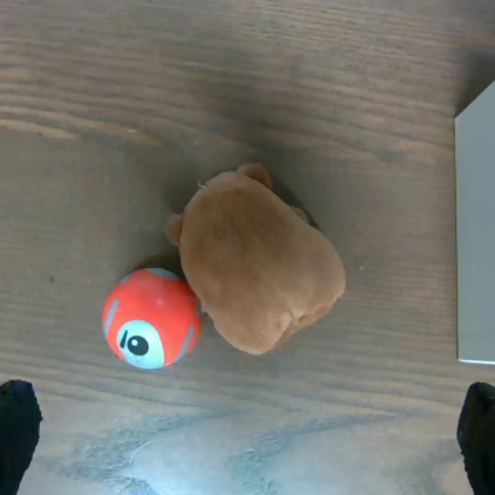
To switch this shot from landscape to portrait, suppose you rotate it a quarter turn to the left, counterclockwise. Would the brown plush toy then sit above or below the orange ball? above
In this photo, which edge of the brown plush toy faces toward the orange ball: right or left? left
